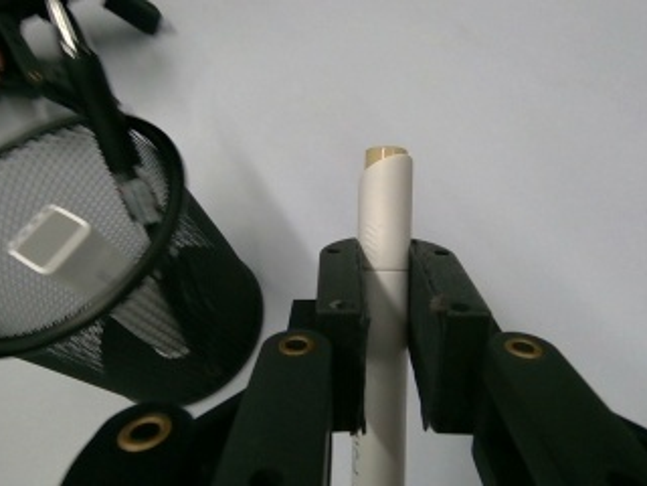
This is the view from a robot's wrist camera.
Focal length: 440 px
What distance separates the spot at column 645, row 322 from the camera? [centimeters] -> 18.5
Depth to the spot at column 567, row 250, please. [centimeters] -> 20.7
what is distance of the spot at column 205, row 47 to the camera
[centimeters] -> 33.5
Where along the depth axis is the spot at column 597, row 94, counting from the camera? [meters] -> 0.251
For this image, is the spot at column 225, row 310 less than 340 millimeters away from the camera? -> yes
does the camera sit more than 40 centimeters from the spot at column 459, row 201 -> no
